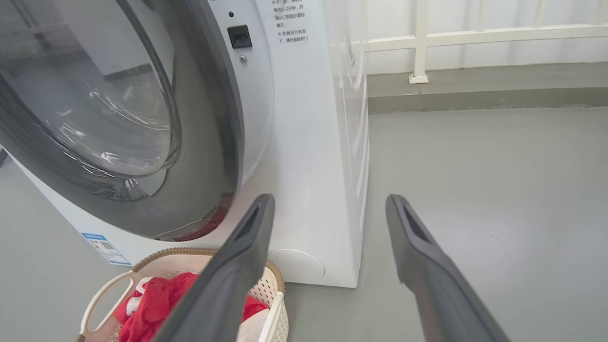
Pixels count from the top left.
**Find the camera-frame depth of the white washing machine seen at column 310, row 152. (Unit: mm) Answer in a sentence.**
Seen from the camera, the white washing machine seen at column 310, row 152 lies at a depth of 359 mm.

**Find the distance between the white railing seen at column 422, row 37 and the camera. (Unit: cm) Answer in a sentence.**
Measured from the camera, the white railing seen at column 422, row 37 is 100.1 cm away.

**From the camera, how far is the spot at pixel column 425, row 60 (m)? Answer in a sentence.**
From the lens, the spot at pixel column 425, row 60 is about 1.134 m away.

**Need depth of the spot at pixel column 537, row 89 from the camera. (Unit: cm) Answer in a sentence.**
The spot at pixel column 537, row 89 is at a depth of 90.8 cm.

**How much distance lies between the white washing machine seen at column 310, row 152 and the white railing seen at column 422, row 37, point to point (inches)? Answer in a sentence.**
The straight-line distance between the white washing machine seen at column 310, row 152 and the white railing seen at column 422, row 37 is 36.1 in.

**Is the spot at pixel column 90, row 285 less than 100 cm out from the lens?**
yes

